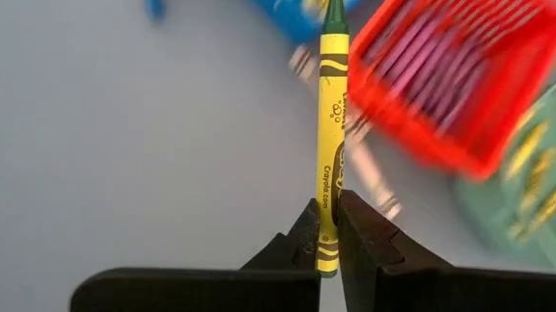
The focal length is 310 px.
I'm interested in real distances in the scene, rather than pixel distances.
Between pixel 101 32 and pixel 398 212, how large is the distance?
236 mm

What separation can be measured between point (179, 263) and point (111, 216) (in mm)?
50

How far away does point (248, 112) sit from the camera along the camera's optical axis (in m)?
0.21

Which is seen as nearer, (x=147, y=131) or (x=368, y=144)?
(x=147, y=131)

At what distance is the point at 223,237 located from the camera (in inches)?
7.88

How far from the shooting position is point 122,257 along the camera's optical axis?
0.19m

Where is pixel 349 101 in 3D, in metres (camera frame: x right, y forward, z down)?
(0.052, 0.224, -0.039)

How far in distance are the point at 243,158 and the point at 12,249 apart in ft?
0.46

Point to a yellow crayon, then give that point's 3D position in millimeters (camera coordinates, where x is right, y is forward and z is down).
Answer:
(330,129), at (16, 92, -8)

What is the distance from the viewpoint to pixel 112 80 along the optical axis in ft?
0.66

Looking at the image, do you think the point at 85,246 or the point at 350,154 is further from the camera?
the point at 350,154

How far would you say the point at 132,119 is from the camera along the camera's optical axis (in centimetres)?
19.9

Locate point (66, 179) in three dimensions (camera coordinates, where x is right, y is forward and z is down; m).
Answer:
(-0.126, 0.188, 0.014)

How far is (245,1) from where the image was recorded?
22.5 cm

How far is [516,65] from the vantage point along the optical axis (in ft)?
0.73

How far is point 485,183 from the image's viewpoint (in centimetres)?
23.7

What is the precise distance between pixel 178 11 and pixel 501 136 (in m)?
0.23

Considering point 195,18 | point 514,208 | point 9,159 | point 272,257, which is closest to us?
point 272,257
